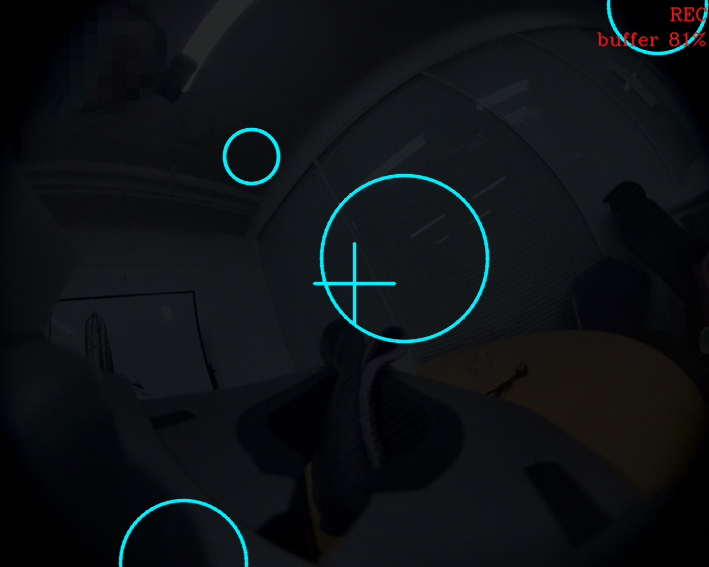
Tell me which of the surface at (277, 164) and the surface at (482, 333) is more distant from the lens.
It would be the surface at (277, 164).
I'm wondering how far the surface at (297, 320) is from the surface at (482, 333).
Around 49.8 inches.
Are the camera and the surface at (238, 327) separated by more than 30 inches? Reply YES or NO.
YES
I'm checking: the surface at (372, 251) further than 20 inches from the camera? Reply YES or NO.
YES
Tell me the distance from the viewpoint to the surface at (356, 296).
39.7 inches from the camera.
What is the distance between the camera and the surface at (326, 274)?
Somewhere near 44.9 inches.
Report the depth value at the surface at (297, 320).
The surface at (297, 320) sits about 52.1 inches away.
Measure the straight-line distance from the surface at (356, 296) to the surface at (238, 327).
It comes to 44.1 inches.
